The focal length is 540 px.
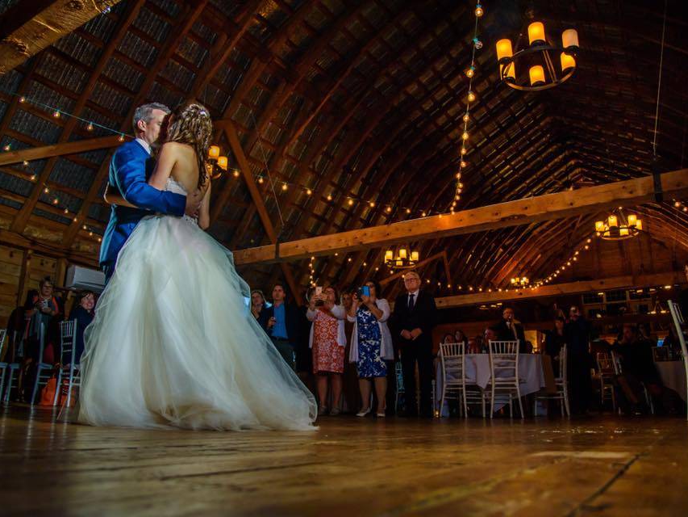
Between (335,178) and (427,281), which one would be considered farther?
(427,281)

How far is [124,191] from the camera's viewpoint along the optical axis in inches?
84.1

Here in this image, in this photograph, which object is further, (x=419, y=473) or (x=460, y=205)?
(x=460, y=205)

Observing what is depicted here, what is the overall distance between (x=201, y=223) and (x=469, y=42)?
29.0ft

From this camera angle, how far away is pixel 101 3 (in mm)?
3438

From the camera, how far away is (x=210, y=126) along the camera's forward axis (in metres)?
2.39

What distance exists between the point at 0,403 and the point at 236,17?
599cm

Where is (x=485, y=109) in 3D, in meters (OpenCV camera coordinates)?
(3.14, -3.31, 11.96)

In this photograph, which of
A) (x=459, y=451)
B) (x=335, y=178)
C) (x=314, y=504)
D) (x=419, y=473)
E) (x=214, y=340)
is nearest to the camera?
(x=314, y=504)

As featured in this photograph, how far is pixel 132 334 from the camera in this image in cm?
210

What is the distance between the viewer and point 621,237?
1053cm

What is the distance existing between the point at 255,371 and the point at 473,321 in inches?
604

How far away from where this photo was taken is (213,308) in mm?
2270

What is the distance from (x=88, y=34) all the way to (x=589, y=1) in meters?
7.05

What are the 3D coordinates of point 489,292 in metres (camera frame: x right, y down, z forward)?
(4.33, 1.00, 16.02)

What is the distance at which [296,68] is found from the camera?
9.22m

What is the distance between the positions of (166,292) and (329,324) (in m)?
3.59

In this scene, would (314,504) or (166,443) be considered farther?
(166,443)

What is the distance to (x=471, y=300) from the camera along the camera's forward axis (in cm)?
1492

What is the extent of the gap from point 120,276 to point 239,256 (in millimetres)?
7610

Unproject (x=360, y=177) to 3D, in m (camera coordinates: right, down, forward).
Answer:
(0.36, -1.74, 11.55)

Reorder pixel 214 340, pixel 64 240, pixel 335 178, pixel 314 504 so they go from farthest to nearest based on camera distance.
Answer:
pixel 335 178 > pixel 64 240 > pixel 214 340 > pixel 314 504

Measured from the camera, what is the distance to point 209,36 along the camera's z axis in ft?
27.3
